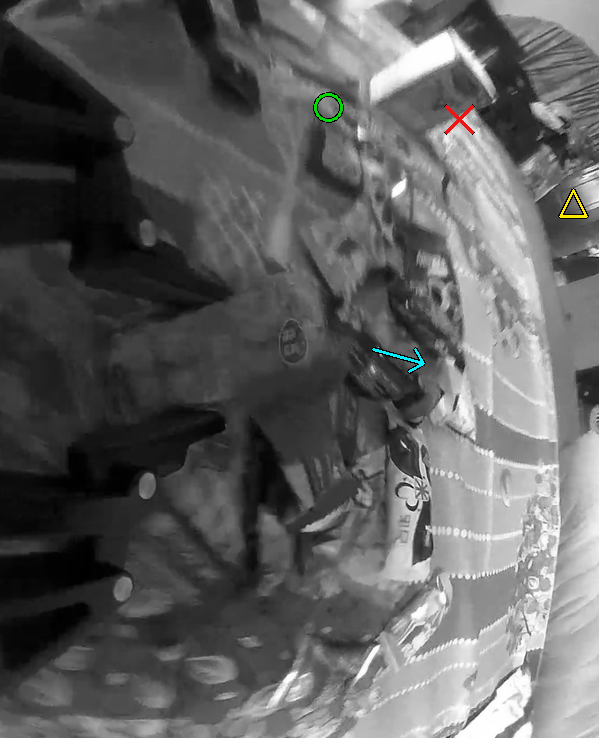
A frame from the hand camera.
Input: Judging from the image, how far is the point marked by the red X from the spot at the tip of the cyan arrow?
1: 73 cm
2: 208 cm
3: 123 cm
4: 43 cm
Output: 1
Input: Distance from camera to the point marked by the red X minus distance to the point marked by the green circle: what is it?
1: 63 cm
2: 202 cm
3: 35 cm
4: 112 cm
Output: 3
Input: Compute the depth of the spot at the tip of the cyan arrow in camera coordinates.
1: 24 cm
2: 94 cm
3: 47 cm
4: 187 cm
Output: 1
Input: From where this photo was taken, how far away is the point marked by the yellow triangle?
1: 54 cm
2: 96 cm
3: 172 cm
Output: 3
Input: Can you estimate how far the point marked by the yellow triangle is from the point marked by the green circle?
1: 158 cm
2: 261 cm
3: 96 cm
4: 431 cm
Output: 2
